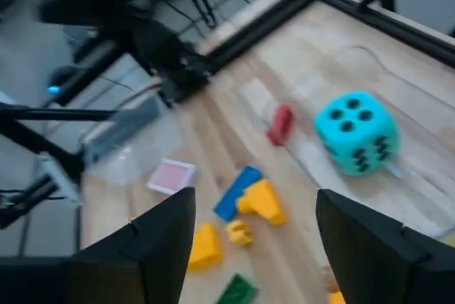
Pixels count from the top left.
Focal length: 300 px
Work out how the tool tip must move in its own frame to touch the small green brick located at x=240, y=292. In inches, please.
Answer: Right by 0.1 inches, down by 9.9 inches, forward by 7.7 inches.
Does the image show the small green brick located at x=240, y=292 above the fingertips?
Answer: No.
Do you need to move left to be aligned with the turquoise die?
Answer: No.
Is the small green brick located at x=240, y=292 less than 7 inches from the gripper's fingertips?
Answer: No.
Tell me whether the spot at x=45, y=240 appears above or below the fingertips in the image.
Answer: Below.
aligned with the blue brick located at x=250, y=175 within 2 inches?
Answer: No.
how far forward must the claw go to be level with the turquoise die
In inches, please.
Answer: ~9.9 inches.
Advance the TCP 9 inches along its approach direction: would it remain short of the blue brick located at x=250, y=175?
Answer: Yes.
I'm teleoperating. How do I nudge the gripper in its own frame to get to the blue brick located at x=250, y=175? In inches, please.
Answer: Right by 0.9 inches, down by 6.1 inches, forward by 13.4 inches.
